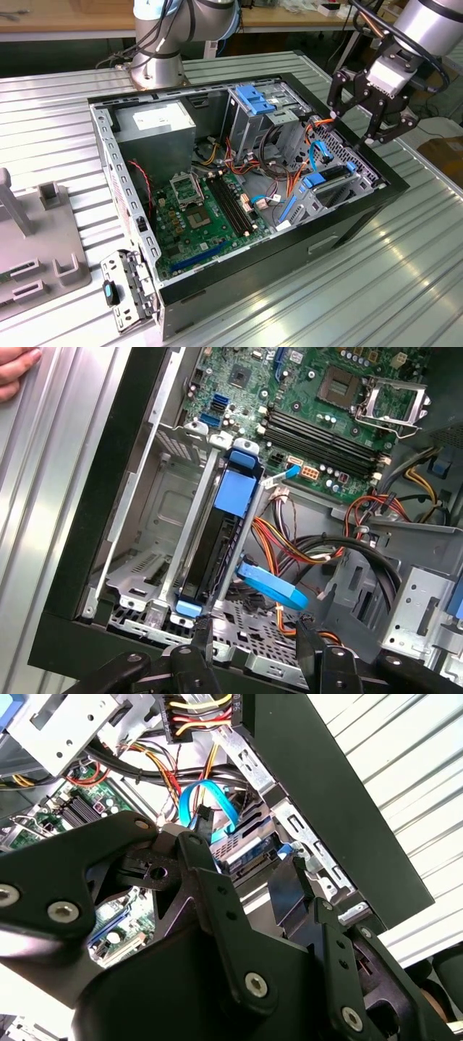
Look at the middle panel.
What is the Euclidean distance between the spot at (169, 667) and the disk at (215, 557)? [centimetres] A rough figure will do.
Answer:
Roughly 10 cm.
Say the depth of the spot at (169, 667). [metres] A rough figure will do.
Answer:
Roughly 0.10 m.
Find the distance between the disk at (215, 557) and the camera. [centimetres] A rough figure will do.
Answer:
Roughly 20 cm.
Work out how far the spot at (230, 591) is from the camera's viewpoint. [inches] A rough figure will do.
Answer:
Roughly 12 in.
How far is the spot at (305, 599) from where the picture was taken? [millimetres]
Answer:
Roughly 189 mm.
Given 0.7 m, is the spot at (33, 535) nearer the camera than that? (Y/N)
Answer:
Y.
